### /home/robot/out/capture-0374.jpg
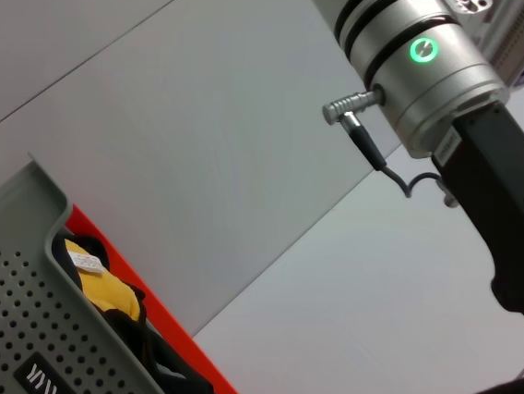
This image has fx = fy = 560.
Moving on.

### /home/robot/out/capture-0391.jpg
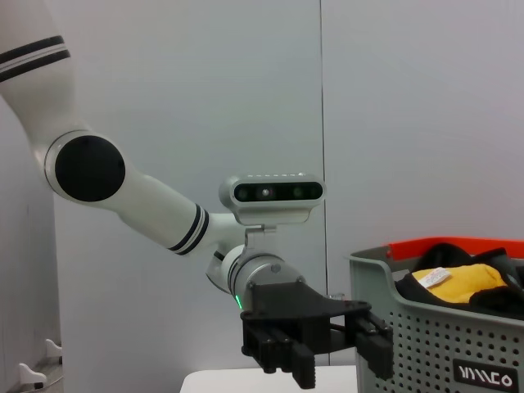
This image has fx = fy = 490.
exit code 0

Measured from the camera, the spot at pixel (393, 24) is 71.0 centimeters away.
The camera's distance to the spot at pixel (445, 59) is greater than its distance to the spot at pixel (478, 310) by 27.0 centimeters.
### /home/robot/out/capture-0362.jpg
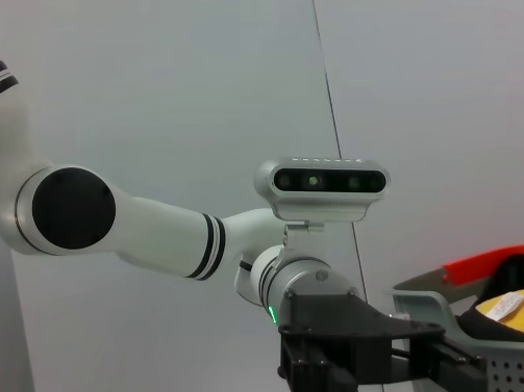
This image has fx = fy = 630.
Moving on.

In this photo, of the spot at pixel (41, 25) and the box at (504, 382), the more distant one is the spot at pixel (41, 25).
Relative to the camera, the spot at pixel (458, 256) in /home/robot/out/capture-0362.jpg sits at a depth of 72.5 centimeters.
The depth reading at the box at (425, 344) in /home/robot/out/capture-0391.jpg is 47.5 centimeters.
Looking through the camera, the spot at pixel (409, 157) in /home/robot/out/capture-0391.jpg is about 73.0 centimeters away.
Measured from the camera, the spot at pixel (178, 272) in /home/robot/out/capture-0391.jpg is 73.0 centimeters away.
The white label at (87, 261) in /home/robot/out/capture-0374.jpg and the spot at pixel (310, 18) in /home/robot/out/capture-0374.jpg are 43.6 centimeters apart.
